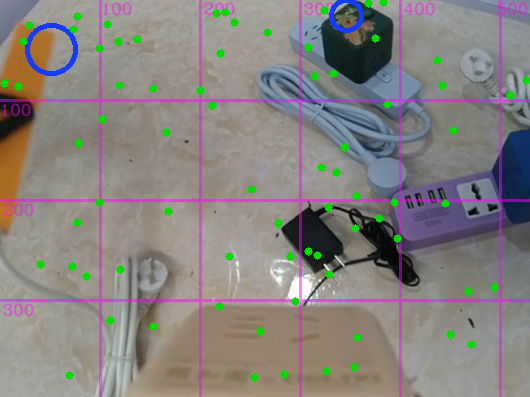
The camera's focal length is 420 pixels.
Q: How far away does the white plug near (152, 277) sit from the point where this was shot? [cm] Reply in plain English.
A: Relative to the camera, the white plug near (152, 277) sits at a depth of 41.6 cm.
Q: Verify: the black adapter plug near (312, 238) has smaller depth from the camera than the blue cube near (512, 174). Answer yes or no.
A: no
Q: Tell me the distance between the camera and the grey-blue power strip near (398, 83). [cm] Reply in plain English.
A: From where the picture was taken, the grey-blue power strip near (398, 83) is about 42.6 cm away.
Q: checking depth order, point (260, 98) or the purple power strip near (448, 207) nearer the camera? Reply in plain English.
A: Point (260, 98) and the purple power strip near (448, 207) differ in depth, and the closer of them is the purple power strip near (448, 207).
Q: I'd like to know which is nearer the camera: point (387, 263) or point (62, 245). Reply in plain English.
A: Of point (387, 263) and point (62, 245), the camera is closer to point (387, 263).
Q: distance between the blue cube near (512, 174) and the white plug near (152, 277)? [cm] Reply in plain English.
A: Straight-line distance, the blue cube near (512, 174) to the white plug near (152, 277): 34.7 cm.
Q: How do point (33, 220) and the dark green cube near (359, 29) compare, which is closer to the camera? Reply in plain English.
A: Between point (33, 220) and the dark green cube near (359, 29), the one closer to the camera is the dark green cube near (359, 29).
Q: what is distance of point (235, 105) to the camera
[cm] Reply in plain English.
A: Relative to the camera, point (235, 105) sits at a depth of 49.3 cm.
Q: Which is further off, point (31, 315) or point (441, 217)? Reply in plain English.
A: When point (31, 315) and point (441, 217) are compared by camera distance, the farther is point (31, 315).
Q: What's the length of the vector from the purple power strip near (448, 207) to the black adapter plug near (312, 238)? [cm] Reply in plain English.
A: The 3D distance between the purple power strip near (448, 207) and the black adapter plug near (312, 238) comes to 12.5 cm.
